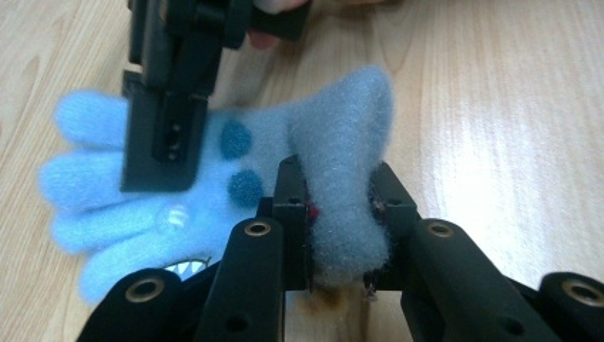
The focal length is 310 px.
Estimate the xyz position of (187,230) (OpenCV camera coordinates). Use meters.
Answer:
(-0.035, 0.019, 0.096)

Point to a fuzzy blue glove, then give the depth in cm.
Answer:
(215, 177), 10.0 cm

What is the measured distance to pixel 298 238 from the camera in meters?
0.074

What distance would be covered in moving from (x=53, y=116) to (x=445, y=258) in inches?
8.12

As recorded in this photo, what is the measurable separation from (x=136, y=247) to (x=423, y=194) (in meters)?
0.101

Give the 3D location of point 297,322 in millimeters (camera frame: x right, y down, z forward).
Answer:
(-1, 52, 105)

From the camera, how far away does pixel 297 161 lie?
3.79 inches

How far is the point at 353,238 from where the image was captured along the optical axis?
2.90 inches

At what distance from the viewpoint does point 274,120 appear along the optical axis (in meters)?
0.108

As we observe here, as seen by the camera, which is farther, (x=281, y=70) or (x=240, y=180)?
(x=281, y=70)

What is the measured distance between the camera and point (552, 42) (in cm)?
13.4

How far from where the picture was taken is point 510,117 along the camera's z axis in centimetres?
12.3

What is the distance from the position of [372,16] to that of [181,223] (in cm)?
13.8

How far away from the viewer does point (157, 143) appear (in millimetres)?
89

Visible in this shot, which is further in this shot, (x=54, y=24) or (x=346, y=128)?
(x=54, y=24)

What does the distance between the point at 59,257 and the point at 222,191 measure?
93 millimetres

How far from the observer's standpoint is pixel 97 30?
198mm

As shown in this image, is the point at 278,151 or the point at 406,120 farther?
the point at 406,120
